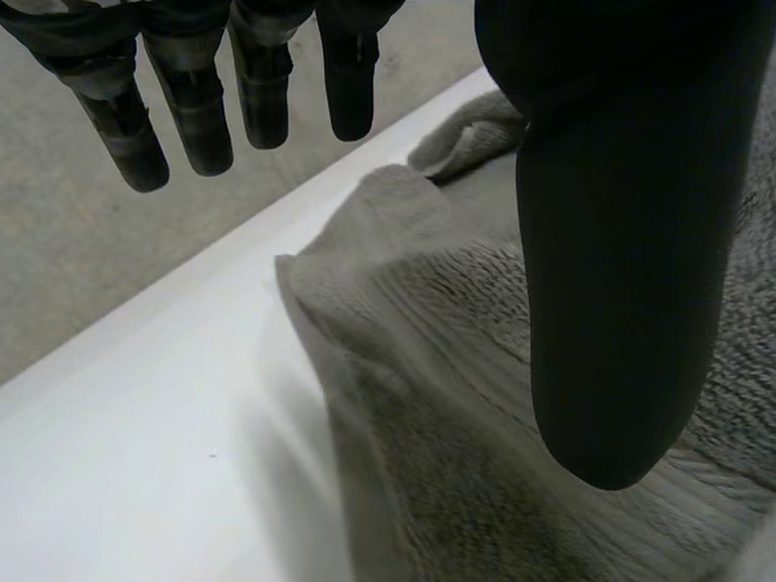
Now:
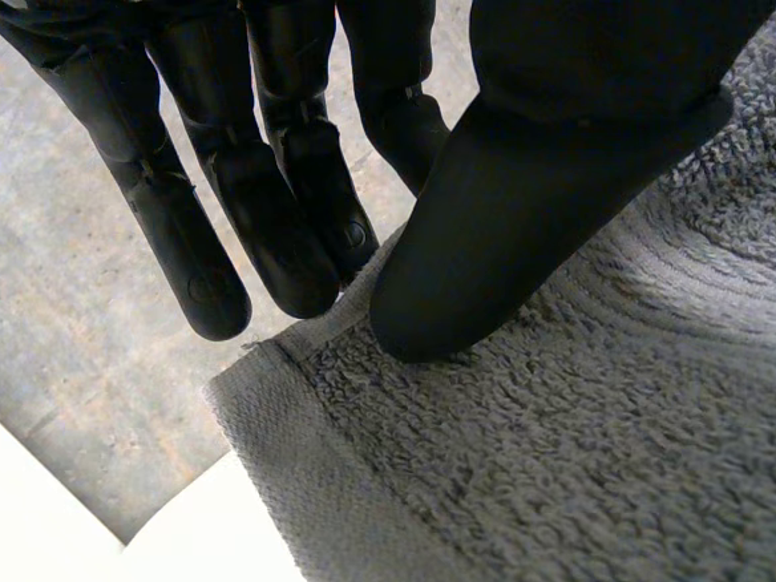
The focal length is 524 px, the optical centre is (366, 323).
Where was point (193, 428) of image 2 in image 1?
out of view
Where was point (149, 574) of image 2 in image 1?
out of view
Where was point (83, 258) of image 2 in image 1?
out of view
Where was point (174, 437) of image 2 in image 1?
out of view
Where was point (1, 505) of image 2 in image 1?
out of view
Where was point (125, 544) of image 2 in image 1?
out of view
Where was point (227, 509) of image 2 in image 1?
out of view
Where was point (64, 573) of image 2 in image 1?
out of view
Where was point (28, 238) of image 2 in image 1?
out of view
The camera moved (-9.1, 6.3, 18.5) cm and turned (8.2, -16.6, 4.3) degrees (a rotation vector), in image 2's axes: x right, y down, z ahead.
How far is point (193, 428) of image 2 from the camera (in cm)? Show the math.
Match in image 1: out of view, so can't triangulate
Depth ≈ 51.1 cm
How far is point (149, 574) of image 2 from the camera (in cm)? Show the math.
Match in image 1: out of view, so can't triangulate
Depth ≈ 37.1 cm
